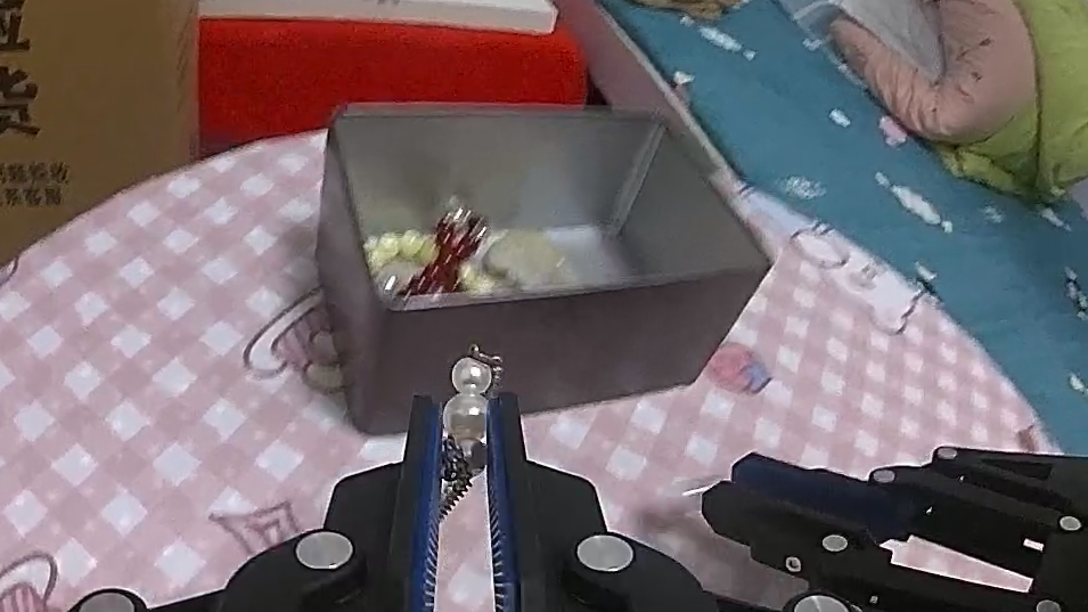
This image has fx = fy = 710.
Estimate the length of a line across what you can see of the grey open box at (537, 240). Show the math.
Real span ≈ 11.6 cm
Edges: (519, 108), (562, 408)
Span in the image = √((562 − 519)² + (408 − 108)²) = 303 px
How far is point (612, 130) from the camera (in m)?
0.29
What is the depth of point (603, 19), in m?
1.38
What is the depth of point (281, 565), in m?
0.07
